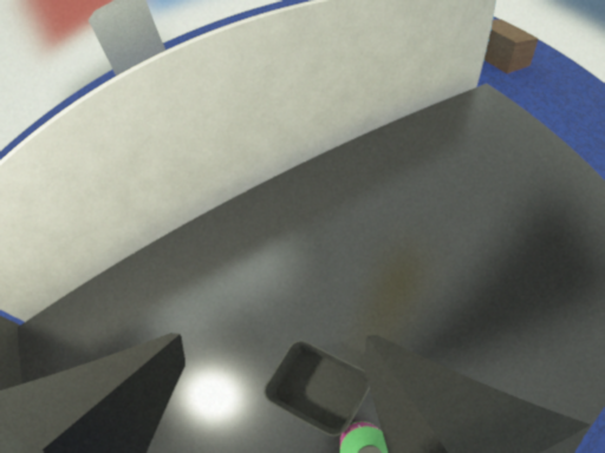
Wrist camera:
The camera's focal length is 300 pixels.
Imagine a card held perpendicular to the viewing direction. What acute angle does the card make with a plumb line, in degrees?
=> about 57°
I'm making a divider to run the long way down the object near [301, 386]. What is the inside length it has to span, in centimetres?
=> about 12.9 centimeters
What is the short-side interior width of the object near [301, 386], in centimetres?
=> about 10.3 centimeters
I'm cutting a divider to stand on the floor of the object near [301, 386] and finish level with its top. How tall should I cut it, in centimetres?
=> about 8.3 centimeters
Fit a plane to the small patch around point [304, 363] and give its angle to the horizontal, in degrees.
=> about 0°
